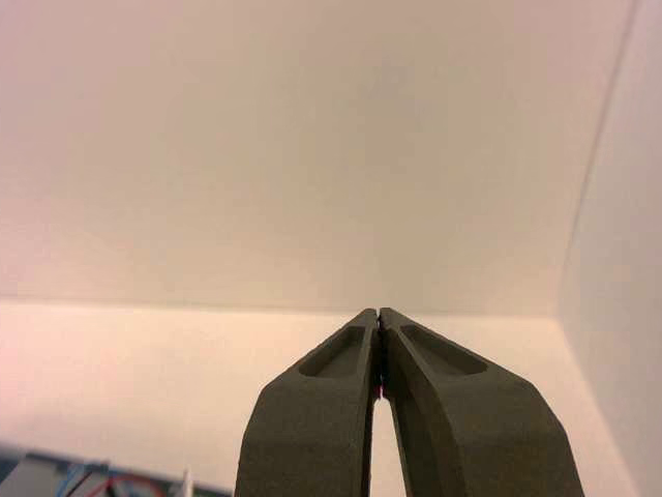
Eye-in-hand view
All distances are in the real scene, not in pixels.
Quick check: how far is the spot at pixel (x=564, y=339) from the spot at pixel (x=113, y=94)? 66.6 cm.
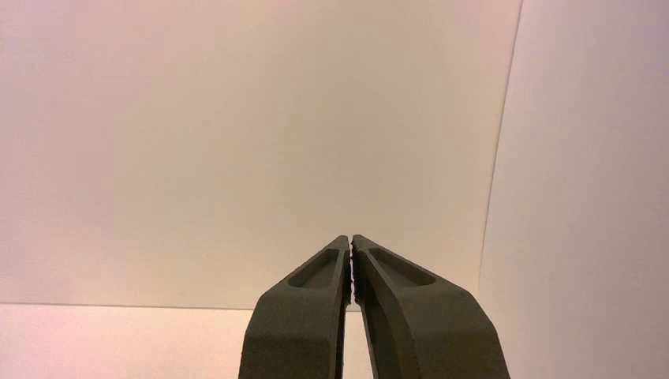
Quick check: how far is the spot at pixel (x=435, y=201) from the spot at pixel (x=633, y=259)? 28.5 cm.
